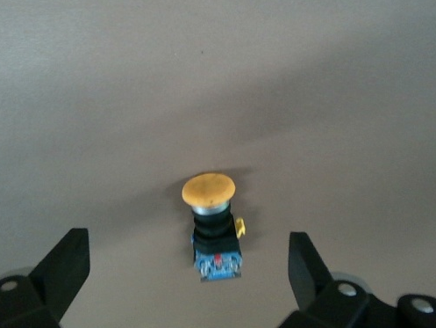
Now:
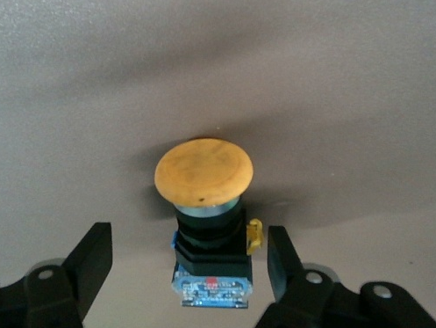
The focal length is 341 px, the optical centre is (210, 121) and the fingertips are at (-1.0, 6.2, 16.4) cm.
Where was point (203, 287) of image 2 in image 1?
[213, 264]
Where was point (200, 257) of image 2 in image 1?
[210, 242]
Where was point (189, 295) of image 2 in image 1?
[205, 272]
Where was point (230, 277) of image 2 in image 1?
[228, 253]
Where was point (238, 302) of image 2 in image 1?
[234, 272]
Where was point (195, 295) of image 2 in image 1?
[208, 271]
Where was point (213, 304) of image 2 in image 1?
[220, 277]
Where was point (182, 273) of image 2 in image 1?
[199, 256]
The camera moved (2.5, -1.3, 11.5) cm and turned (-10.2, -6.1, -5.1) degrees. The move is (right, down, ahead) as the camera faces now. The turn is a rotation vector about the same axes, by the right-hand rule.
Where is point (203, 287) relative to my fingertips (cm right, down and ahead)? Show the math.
Same point in image 1: (213, 264)
Lens distortion: small
With the camera's turn undone = (213, 264) rotated by (10.2, 6.1, 5.1) degrees = (239, 199)
Shift in y = 199 - 287 = -88 px
Pixels from centre = 199 - 121 = 78 px
Depth = (focal length * move down - pixels from centre * move ahead) / shift = (341 * (-1.3) - 78 * 11.5) / (-88) = (-443.3 - 897) / (-88) = -1340.3 / (-88) = 15.2 cm
Right of the camera = (x - centre x) * depth / focal length = (203 - 210) * 15.2 / 341 = -0.3 cm
Down from the camera = (y - centre y) * depth / focal length = (287 - 121) * 15.2 / 341 = 7.4 cm
From the fingertips = (right, down, depth) - fingertips = (-0.3, 7.4, 15.2) - (-1.0, 6.2, 16.4) = (0.7, 1.2, -1.2) cm
Between the fingers? maybe
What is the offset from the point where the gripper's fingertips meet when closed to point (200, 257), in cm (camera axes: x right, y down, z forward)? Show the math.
Same point in image 1: (210, 242)
Lens distortion: small
With the camera's turn undone = (210, 242) rotated by (10.2, 6.1, 5.1) degrees = (238, 179)
Shift in y = 179 - 257 = -78 px
Pixels from centre = 179 - 121 = 58 px
Depth = (focal length * move down - pixels from centre * move ahead) / shift = (341 * (-1.3) - 58 * 11.5) / (-78) = (-443.3 - 667) / (-78) = -1110.3 / (-78) = 14.2 cm
Right of the camera = (x - centre x) * depth / focal length = (200 - 210) * 14.2 / 341 = -0.4 cm
Down from the camera = (y - centre y) * depth / focal length = (257 - 121) * 14.2 / 341 = 5.7 cm
From the fingertips = (right, down, depth) - fingertips = (-0.4, 5.7, 14.2) - (-1.0, 6.2, 16.4) = (0.6, -0.5, -2.2) cm
Between the fingers? yes
